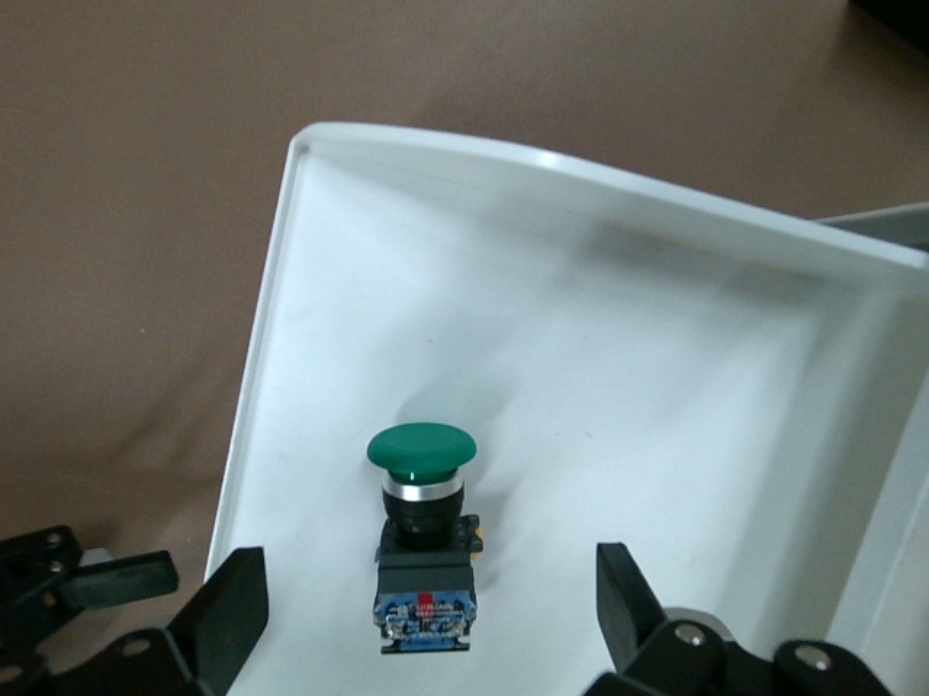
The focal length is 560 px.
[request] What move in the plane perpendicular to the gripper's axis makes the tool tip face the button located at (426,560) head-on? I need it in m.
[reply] 0.00 m left, 0.02 m down
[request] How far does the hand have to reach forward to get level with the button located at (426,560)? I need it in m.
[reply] 0.04 m
